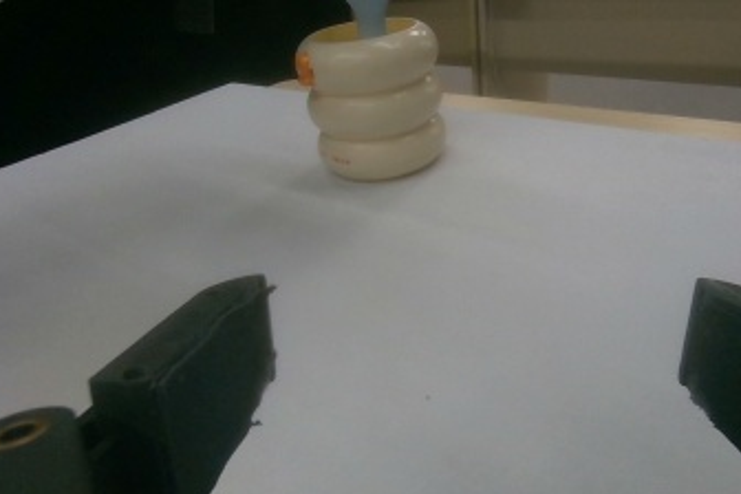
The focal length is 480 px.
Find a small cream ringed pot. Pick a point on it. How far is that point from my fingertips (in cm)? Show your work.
Where the fingertips would meet: at (469, 301), depth ≈ 11.2 cm
Small cream ringed pot: at (376, 95), depth ≈ 32.6 cm
Ahead = object depth - fingertip depth = 32.6 - 11.2 = 21.4 cm
Right of the fingertips ≈ -4.6 cm
Down from the fingertips ≈ -12.4 cm
Distance = sqrt(ahead^2 + right^2 + down^2) = sqrt(21.4^2 + (-4.6)^2 + (-12.4)^2) = 25.2 cm
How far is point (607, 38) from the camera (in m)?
1.535
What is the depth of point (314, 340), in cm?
23.5
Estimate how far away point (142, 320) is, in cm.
26.0
